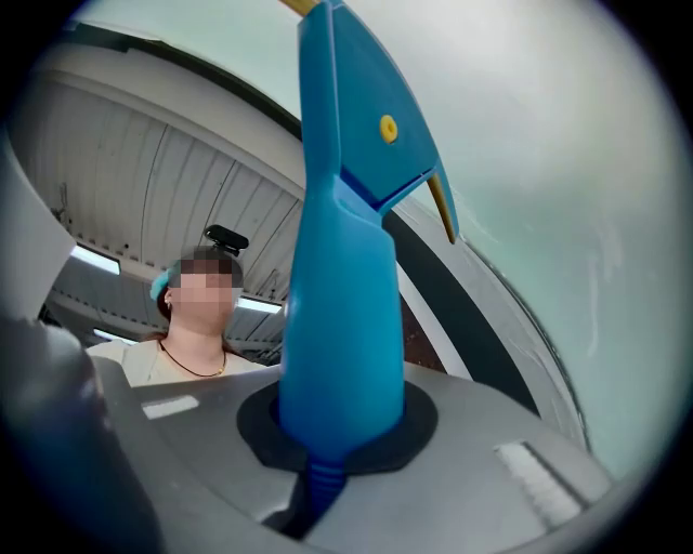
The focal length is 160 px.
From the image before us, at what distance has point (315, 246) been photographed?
68mm

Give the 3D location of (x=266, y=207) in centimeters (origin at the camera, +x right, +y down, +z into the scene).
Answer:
(-79.9, -66.0, 153.4)

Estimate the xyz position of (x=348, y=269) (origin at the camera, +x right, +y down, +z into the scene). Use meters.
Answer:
(0.001, -0.001, 0.065)

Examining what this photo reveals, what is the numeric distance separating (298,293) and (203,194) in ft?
6.093

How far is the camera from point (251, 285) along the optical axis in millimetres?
2241

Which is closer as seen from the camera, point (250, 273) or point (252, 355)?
point (250, 273)

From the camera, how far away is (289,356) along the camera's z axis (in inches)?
2.44

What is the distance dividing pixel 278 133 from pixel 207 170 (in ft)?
2.481

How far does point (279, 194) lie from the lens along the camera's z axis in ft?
4.892

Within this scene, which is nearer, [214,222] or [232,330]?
[214,222]

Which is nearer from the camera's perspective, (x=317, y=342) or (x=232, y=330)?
(x=317, y=342)

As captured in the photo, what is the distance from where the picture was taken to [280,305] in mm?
2305

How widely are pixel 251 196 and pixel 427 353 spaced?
2753 millimetres

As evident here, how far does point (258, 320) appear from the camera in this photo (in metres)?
2.959

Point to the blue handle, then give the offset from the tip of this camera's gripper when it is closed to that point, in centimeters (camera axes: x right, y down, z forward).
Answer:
(341, 269), offset (0.6, -5.4, -4.2)

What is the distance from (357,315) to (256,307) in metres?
2.435

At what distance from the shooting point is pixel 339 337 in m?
0.059

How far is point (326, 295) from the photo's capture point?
63 millimetres
